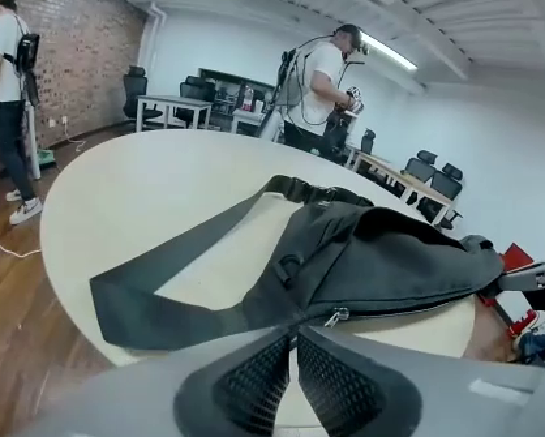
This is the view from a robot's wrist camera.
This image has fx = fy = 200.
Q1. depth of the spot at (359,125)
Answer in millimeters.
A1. 4192 mm

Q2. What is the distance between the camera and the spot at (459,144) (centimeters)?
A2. 233.6 cm

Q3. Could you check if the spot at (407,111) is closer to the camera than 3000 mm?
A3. no

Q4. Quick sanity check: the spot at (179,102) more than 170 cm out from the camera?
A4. yes

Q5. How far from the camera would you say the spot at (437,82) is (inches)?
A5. 104.5 in

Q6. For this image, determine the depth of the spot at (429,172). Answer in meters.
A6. 2.355 m

